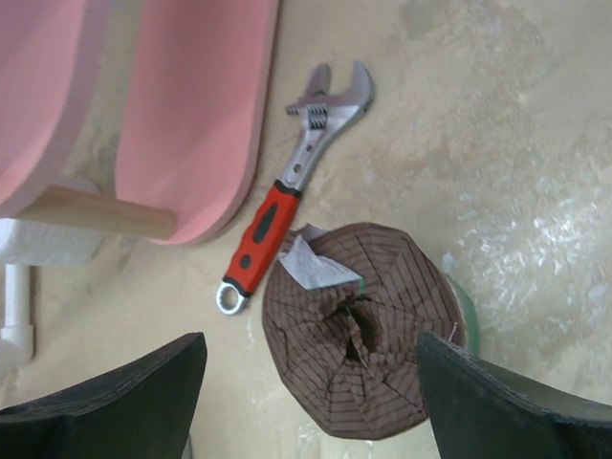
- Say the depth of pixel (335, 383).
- Maybe 22cm.
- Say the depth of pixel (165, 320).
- Maybe 44cm.
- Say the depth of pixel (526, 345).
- Maybe 28cm.
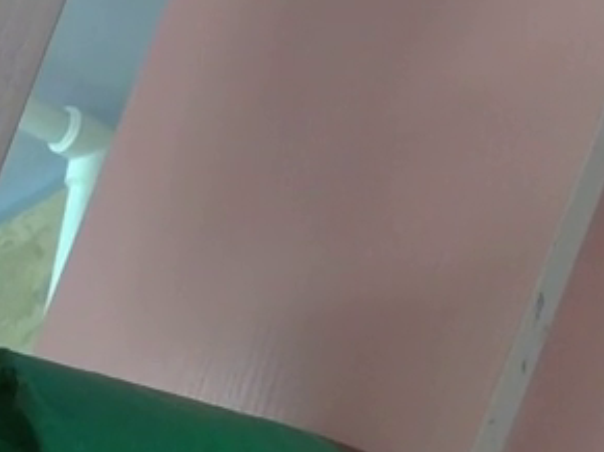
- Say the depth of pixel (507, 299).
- Maybe 23cm.
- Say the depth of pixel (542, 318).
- Maybe 23cm.
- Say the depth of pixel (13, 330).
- Maybe 66cm.
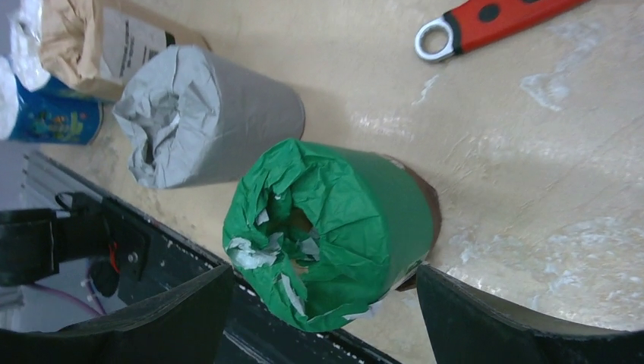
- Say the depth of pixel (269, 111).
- Maybe 27cm.
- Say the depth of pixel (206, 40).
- Maybe 39cm.
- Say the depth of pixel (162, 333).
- Maybe 8cm.
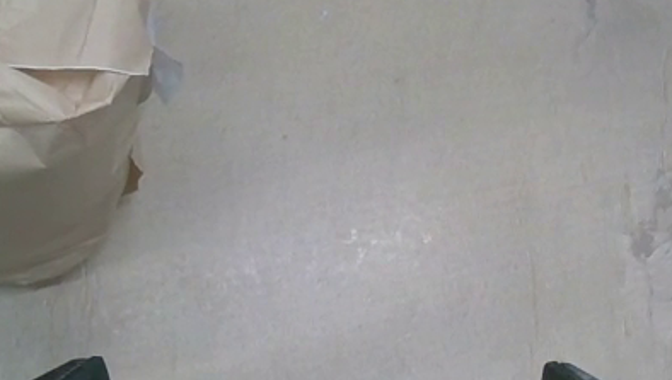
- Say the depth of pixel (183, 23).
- Maybe 32cm.
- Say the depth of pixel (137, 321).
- Maybe 28cm.
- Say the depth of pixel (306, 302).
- Maybe 30cm.
